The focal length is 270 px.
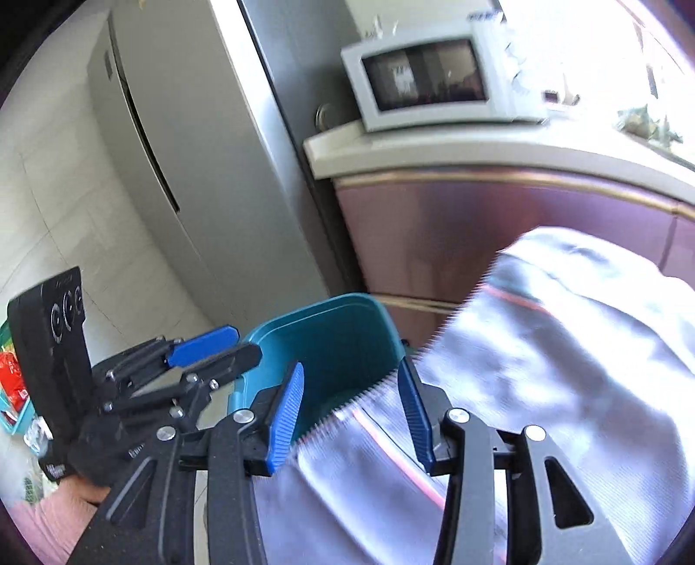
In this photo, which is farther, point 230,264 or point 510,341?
point 230,264

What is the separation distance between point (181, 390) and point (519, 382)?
205mm

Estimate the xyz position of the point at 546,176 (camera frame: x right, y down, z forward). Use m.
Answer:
(0.320, -0.201, 0.309)

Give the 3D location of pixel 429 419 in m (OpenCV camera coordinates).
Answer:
(0.026, 0.038, 0.077)

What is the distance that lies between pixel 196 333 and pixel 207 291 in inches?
14.14

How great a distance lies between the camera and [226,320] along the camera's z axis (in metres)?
1.105

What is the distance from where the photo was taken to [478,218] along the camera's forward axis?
1.396 ft

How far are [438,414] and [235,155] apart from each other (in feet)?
1.887

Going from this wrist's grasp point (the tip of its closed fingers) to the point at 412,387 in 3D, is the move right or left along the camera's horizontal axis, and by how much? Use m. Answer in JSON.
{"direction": "right", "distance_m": 0.023}

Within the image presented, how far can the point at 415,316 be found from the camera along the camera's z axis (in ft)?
2.193

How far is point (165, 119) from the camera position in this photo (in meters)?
0.444

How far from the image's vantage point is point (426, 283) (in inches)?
23.38

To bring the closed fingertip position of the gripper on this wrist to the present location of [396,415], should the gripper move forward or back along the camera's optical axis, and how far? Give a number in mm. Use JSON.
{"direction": "forward", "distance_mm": 30}

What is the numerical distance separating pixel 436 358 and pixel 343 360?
0.255m

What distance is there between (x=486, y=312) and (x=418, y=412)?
140 mm

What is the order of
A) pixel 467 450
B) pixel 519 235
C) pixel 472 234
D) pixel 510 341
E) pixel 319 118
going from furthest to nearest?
pixel 319 118 → pixel 472 234 → pixel 519 235 → pixel 510 341 → pixel 467 450

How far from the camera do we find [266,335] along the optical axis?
1.211ft

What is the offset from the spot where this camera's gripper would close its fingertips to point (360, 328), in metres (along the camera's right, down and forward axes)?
(0.015, 0.003, 0.244)

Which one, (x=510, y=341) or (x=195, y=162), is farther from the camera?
(x=195, y=162)

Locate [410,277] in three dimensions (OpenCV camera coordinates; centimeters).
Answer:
(14.3, -5.2, 60.6)

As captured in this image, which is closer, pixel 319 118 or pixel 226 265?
pixel 319 118

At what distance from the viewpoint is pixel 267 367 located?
36.9cm

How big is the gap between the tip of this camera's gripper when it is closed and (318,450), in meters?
0.071

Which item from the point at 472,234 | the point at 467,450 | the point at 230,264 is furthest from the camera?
the point at 230,264

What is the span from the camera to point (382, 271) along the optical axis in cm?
63.8

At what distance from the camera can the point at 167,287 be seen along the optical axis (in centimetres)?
106.1

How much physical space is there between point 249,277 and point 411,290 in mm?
469
